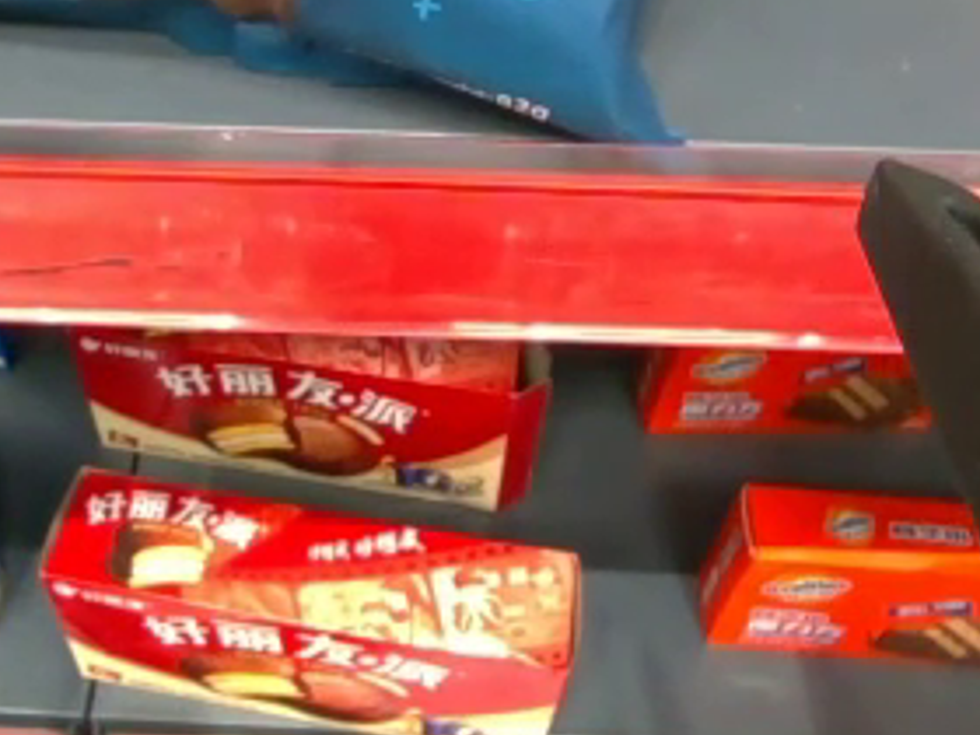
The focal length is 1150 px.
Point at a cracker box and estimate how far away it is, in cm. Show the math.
Pixel: (376, 628)
Endpoints: (43, 570), (571, 661)
Size in pixels = √((571 - 43)² + (661 - 570)²) = 536 px
True size ≈ 22.7 cm
Distance from the camera = focal length · true size / size in pixels = 1150 · 22.7 / 536 = 48.7 cm
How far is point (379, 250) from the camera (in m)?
0.252
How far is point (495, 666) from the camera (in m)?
0.480
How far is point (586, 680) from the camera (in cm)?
56.6
